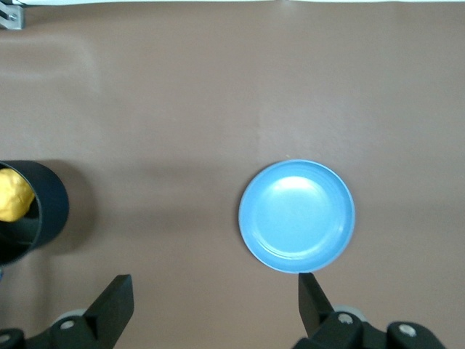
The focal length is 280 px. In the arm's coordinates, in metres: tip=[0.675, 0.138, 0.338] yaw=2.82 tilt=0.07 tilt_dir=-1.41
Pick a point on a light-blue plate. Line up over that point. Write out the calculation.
Light-blue plate: pixel (298, 209)
Where the gripper would land: (232, 198)
Offset right in the image ≈ 0.116 m
Offset up in the image ≈ -0.019 m
Image right, in the arm's axes = (cos(yaw), sin(yaw)) = (cos(2.82), sin(2.82)) = (-0.949, 0.316)
Image up, in the arm's axes = (-sin(yaw), cos(yaw)) = (-0.316, -0.949)
Move = offset right · image right + offset up · image up = 0.116 · (-0.949, 0.316) + (-0.019) · (-0.316, -0.949) = (-0.104, 0.055) m
Target = tip + move = (0.675, 0.138) + (-0.104, 0.055) = (0.571, 0.193) m
Distance to move = √((-0.104)² + 0.055²) = 0.118 m
Lined up before the move (within 0.02 m)? 0.118 ≥ 0.02, so no
